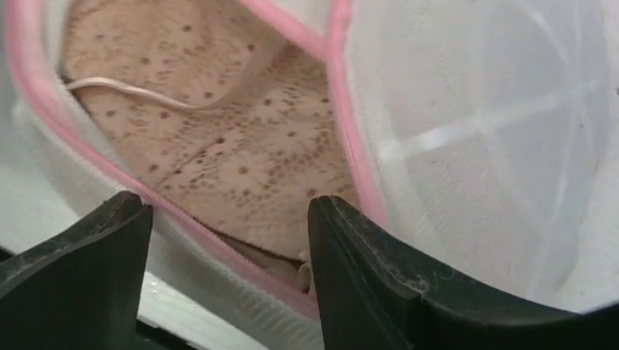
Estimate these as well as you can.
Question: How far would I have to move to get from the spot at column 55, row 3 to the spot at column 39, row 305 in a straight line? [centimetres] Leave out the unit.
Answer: 14.0

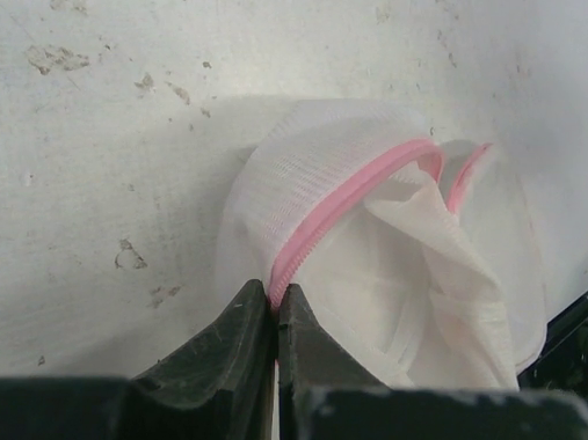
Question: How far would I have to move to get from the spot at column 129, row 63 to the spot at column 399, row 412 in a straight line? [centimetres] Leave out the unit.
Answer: 20.5

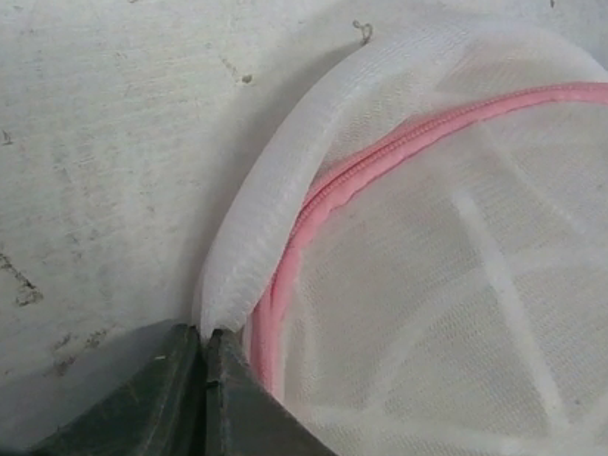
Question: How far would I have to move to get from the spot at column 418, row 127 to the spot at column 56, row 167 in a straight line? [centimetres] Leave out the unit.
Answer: 9.0

